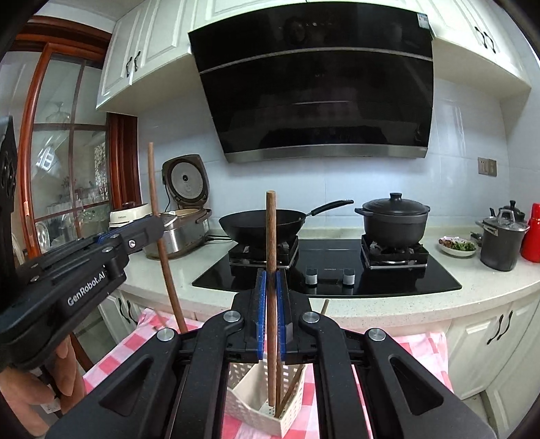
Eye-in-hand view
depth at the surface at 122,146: 112.1 cm.
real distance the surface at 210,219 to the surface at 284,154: 53.9 cm.
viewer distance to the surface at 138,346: 41.2 cm.
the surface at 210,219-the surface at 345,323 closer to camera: The surface at 345,323.
